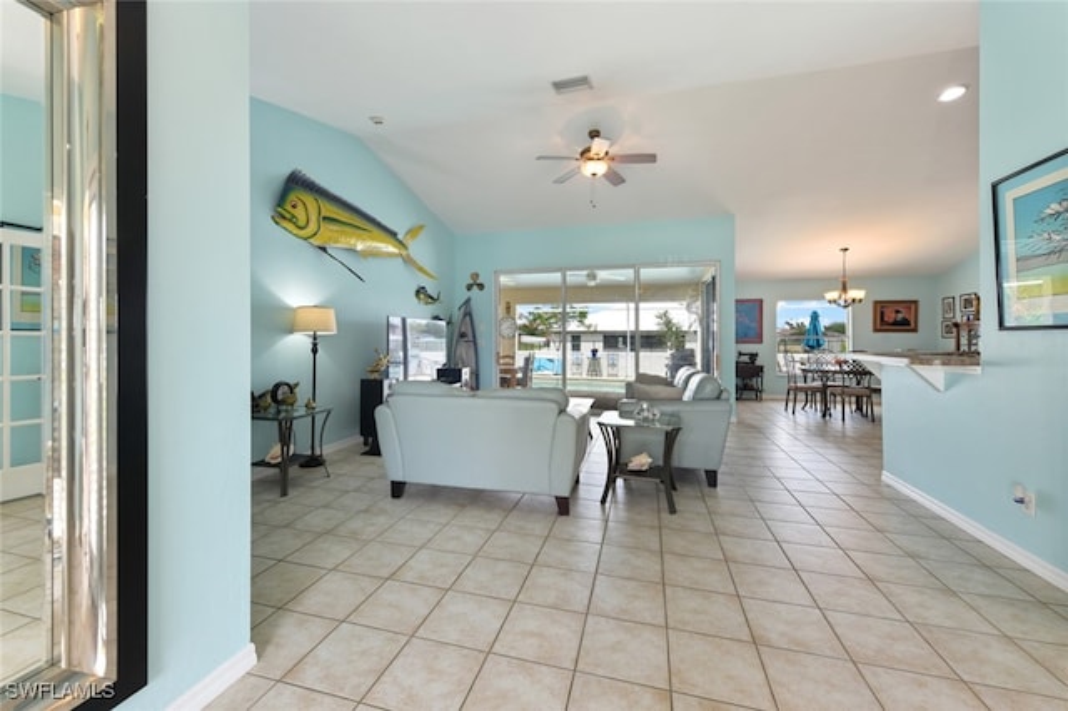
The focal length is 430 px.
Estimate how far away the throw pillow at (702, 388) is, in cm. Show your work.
Edges: (684, 388), (722, 388)
Actual size ≈ 31.5 cm
Size in the image = 722 - 684 = 38 px
Distance = focal length * actual size / size in the image = 430 * 31.5 / 38 = 356.4 cm
